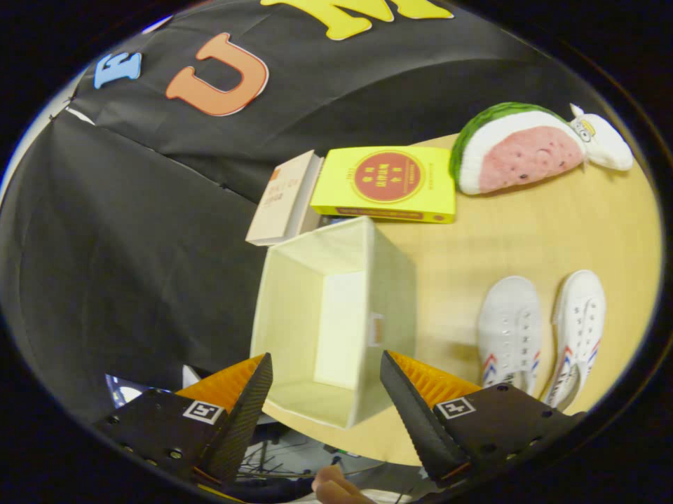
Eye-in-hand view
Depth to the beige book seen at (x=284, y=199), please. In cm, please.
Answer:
approx. 48.7 centimeters
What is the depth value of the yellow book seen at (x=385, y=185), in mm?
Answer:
approx. 377 millimeters
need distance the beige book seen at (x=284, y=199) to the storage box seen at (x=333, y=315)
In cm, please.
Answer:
approx. 30.4 centimeters
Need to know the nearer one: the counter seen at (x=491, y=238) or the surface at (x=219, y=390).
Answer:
the surface at (x=219, y=390)
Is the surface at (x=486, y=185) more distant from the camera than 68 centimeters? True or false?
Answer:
false
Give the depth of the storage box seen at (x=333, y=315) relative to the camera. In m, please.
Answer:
approx. 0.424 meters
